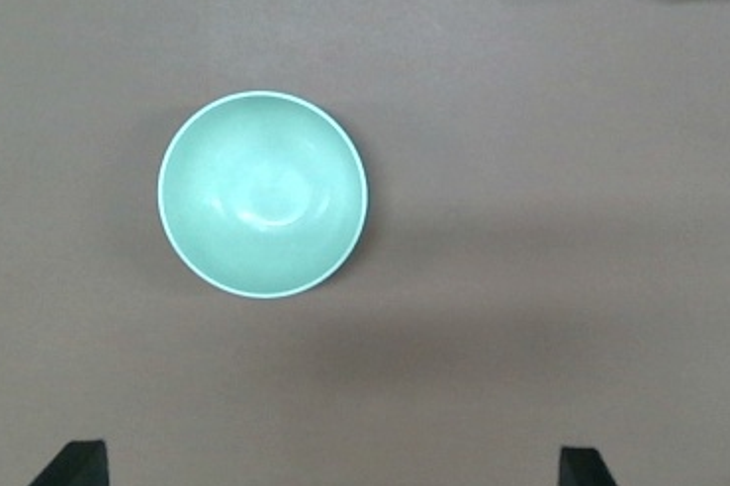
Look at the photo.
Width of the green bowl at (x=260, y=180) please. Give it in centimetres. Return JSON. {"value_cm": 13.7}
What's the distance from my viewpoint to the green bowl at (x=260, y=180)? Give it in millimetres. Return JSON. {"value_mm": 538}
